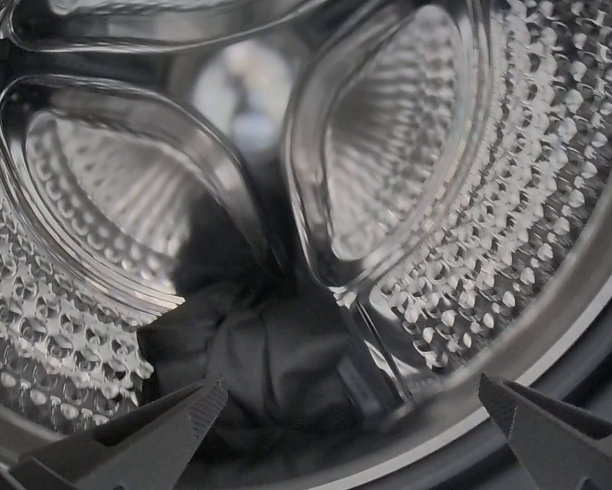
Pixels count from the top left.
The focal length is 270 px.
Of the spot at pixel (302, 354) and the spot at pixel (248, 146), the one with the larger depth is the spot at pixel (248, 146).
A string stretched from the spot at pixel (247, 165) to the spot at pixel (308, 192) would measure 6 cm.
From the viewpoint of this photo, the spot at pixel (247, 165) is 22 cm away.
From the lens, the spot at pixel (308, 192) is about 25 cm away.
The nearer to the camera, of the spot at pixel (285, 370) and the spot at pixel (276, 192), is the spot at pixel (285, 370).
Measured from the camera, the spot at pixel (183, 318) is 22 cm away.
